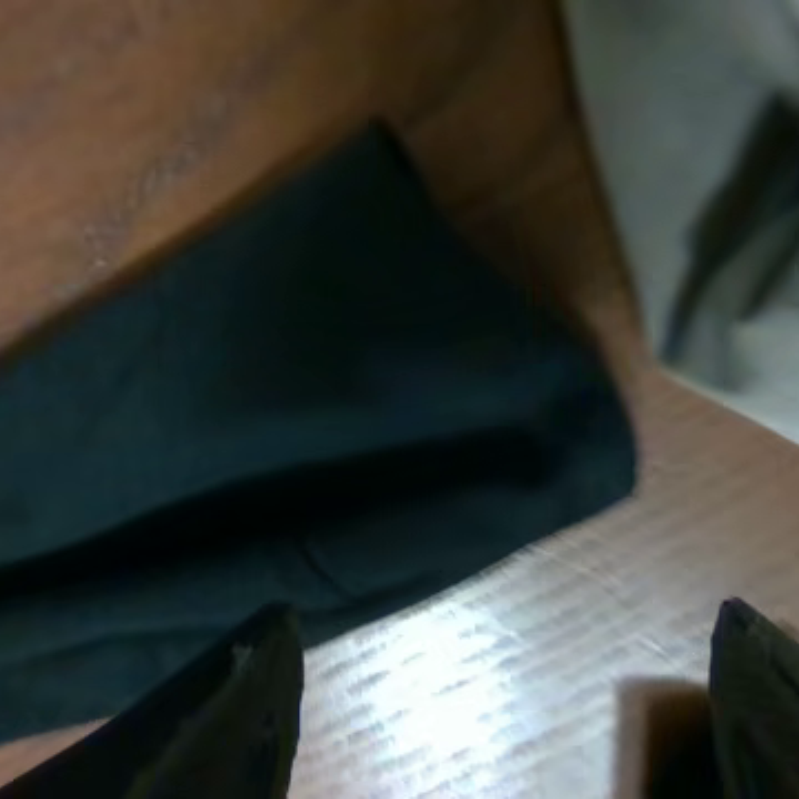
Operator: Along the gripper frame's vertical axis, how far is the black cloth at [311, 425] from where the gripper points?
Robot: 0.3 cm up
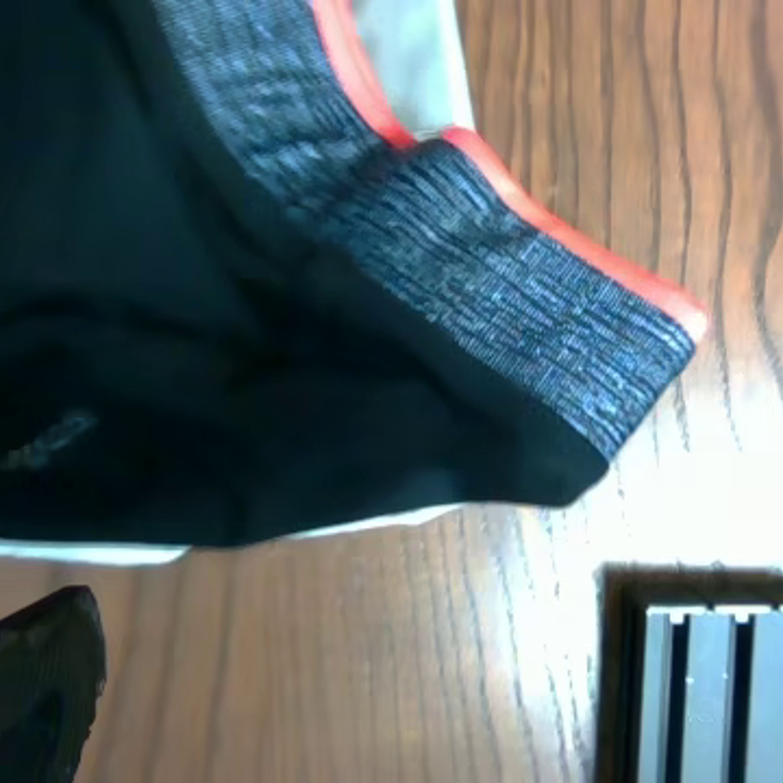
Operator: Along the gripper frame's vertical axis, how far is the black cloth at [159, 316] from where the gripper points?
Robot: 1.4 cm up
